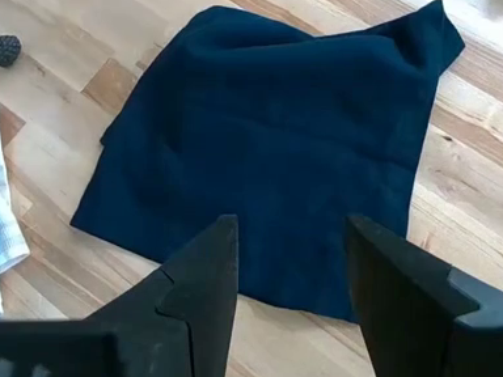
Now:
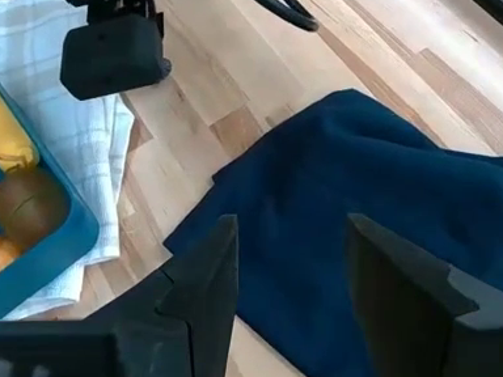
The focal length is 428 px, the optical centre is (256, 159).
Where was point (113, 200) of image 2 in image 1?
[2, 200]
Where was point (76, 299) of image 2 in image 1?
[0, 310]
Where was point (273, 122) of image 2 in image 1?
[144, 65]
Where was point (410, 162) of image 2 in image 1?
[286, 59]
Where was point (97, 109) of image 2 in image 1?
out of view
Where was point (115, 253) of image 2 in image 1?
[24, 251]
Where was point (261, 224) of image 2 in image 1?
[163, 170]
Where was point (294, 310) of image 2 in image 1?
hidden
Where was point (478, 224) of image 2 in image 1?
[368, 98]
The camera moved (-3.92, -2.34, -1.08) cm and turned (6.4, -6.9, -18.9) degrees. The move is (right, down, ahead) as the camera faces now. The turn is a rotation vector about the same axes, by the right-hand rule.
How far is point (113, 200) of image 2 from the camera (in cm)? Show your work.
In image 1: (2, 200)
Lens distortion: small
With the camera's turn undone = (2, 200) rotated by (-6.4, 6.9, 18.9) degrees = (58, 172)
Shift in x = 58 - 113 = -55 px
Pixels from centre = 58 - 256 = -198 px
Depth = (focal length * move right - pixels from centre * move ahead) / shift = (428 * (-3.92) - (-198) * (-1.08)) / (-55) = (-1677.76 - 213.84) / (-55) = -1891.6 / (-55) = 34.4 cm
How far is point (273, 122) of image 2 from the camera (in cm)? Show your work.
In image 1: (144, 65)
Lens distortion: small
With the camera's turn undone = (144, 65) rotated by (-6.4, 6.9, 18.9) degrees = (226, 93)
Shift in x = 226 - 273 = -47 px
Pixels from centre = 226 - 256 = -30 px
Depth = (focal length * move right - pixels from centre * move ahead) / shift = (428 * (-3.92) - (-30) * (-1.08)) / (-47) = (-1677.76 - 32.4) / (-47) = -1710.16 / (-47) = 36.4 cm
